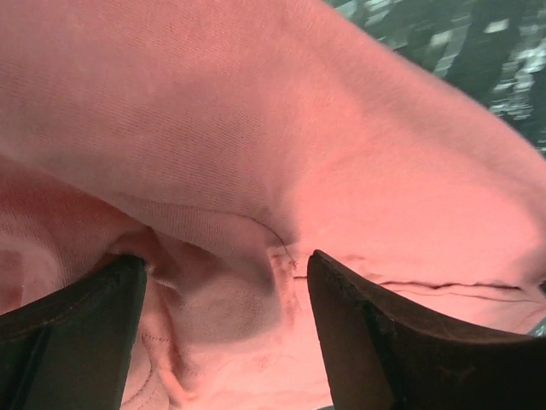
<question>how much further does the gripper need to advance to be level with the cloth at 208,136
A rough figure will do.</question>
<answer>Around 1 centimeter forward.</answer>
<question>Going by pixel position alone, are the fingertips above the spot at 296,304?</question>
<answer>Yes.</answer>
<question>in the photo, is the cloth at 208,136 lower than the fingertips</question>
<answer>No.</answer>
